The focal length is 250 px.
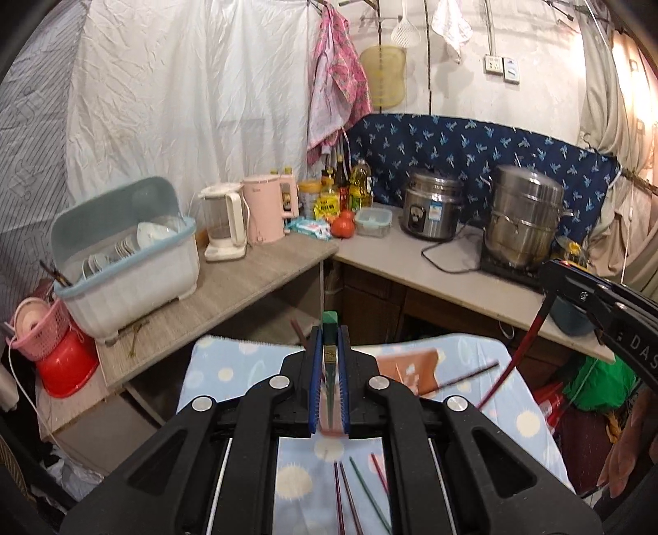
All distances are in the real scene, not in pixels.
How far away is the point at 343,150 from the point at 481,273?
0.926m

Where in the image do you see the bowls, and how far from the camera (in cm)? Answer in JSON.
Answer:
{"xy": [151, 233], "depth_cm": 55.2}

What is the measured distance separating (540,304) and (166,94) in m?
1.339

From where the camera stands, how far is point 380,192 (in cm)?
135.8

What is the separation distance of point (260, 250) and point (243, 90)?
635 mm

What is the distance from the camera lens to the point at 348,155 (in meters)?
1.250

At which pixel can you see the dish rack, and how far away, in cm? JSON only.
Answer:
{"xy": [127, 264], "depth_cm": 40.5}

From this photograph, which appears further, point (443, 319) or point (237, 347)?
point (443, 319)

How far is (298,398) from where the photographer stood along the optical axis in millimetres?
71

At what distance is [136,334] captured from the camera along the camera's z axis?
17.90 inches

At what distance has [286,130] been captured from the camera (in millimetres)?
993

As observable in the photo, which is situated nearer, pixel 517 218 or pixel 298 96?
pixel 517 218

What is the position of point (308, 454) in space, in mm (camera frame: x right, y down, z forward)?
(-34, 304, 329)

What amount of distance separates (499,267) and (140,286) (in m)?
1.029

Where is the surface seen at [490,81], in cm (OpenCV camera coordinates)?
(76.0, -87.6, 76.5)

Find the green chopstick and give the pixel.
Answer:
(330, 325)

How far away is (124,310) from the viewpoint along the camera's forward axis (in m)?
0.432

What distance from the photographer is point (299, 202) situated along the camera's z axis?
1.072m

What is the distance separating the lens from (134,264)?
0.424 m
